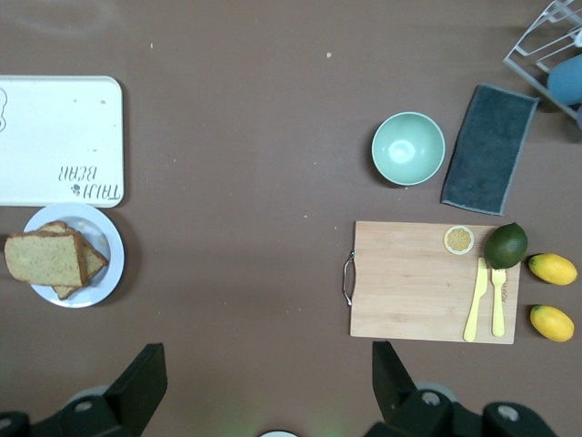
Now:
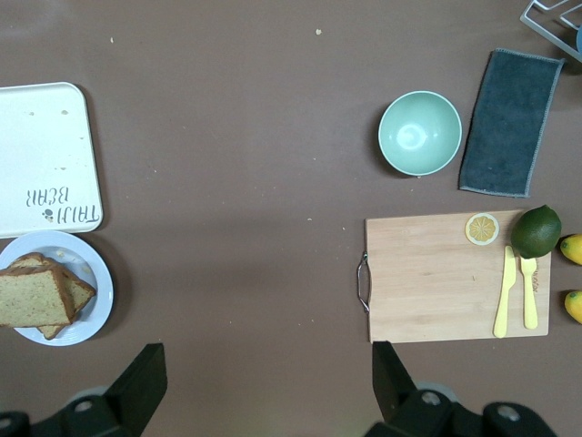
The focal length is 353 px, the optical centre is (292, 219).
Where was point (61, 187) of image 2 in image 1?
[91, 166]
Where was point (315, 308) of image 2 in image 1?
[302, 297]
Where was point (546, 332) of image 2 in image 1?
[511, 341]
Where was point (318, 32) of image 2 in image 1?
[329, 55]
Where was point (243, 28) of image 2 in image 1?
[264, 46]
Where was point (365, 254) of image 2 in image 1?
[352, 252]
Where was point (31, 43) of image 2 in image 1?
[83, 42]
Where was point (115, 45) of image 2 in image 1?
[154, 50]
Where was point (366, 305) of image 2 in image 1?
[349, 299]
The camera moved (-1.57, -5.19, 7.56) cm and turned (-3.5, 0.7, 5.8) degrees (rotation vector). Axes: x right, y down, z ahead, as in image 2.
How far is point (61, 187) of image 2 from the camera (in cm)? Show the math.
In image 1: (91, 166)
Lens distortion: small
With the camera's turn undone = (91, 166) rotated by (3.5, -0.7, -5.8) degrees = (78, 165)
Shift in y = 165 − 187 = -22 px
Pixels from centre = 165 − 219 = -54 px
Depth = (focal length × move down − pixels from centre × move ahead) ÷ shift = (353 × (-5.19) − (-54) × 7.56) ÷ (-22) = (-1832.07 − (-408.24)) ÷ (-22) = -1423.83 ÷ (-22) = 64.7 cm
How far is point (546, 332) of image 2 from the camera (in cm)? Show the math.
In image 1: (511, 341)
Lens distortion: small
With the camera's turn undone = (511, 341) rotated by (3.5, -0.7, -5.8) degrees = (511, 295)
Shift in y = 295 − 332 = -37 px
Pixels from centre = 295 − 219 = 76 px
Depth = (focal length × move down − pixels from centre × move ahead) ÷ shift = (353 × (-5.19) − 76 × 7.56) ÷ (-37) = (-1832.07 − 574.56) ÷ (-37) = -2406.63 ÷ (-37) = 65.0 cm
